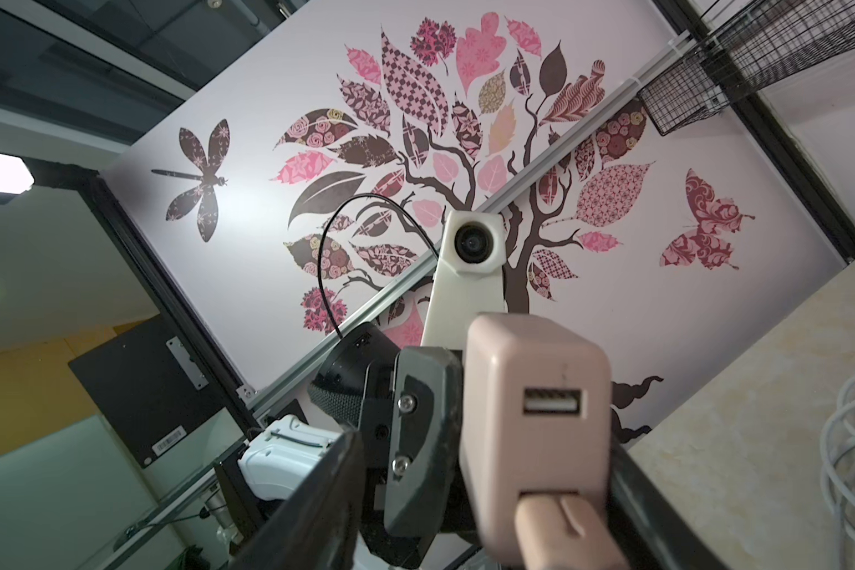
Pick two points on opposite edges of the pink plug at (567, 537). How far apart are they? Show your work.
Real span ≈ 1.7 cm
Opposite edges: (517, 537), (612, 537)
Span in pixels = 612 - 517 = 95 px
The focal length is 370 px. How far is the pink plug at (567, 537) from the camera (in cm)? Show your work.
Depth = focal length · real span / span in pixels = 370 · 1.7 / 95 = 6.6 cm
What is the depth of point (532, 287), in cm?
68.9
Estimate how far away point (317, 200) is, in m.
0.695
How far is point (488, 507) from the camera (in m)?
0.072
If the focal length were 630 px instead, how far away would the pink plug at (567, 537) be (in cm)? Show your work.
Depth = focal length · real span / span in pixels = 630 · 1.7 / 95 = 11.3 cm
